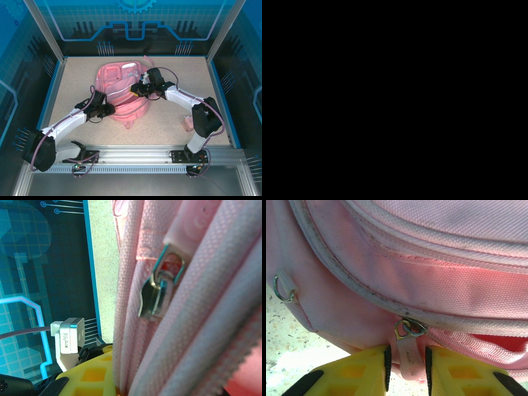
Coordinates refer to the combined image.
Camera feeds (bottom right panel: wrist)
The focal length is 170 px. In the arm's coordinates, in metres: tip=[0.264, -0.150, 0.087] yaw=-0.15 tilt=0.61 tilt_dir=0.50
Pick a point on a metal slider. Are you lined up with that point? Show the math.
Metal slider: at (409, 328)
Where the gripper would land if lowered straight down: (407, 353)
Error right in the picture ≈ -0.005 m
Error up in the picture ≈ 0.018 m
Picture right, in the arm's axes = (cos(yaw), sin(yaw)) = (cos(-0.15), sin(-0.15)) = (0.989, -0.149)
Picture up, in the arm's axes = (-sin(yaw), cos(yaw)) = (0.149, 0.989)
Move = error right × picture right + error up × picture up = -0.005 × (0.989, -0.149) + 0.018 × (0.149, 0.989) = (-0.002, 0.019) m
Goal = tip + move = (0.264, -0.150) + (-0.002, 0.019) = (0.262, -0.131) m
Distance to move = √((-0.002)² + 0.019²) = 0.019 m
Lined up (within 0.02 m)? 0.019 < 0.02, so yes
